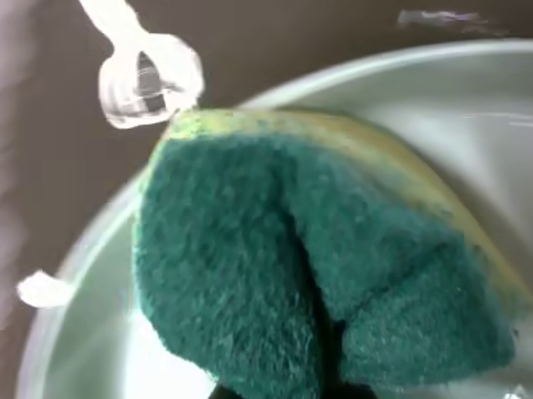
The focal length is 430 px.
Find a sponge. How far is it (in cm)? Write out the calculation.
Pixel: (325, 275)
Edges: (330, 386), (335, 116)
Size in pixels = sqrt((335 - 330)^2 + (386 - 116)^2) = 270 px
True size: about 4.8 cm
Distance = focal length * true size / size in pixels = 430 * 4.8 / 270 = 7.6 cm
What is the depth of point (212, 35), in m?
0.085
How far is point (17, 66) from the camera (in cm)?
9.1
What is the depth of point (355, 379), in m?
0.072
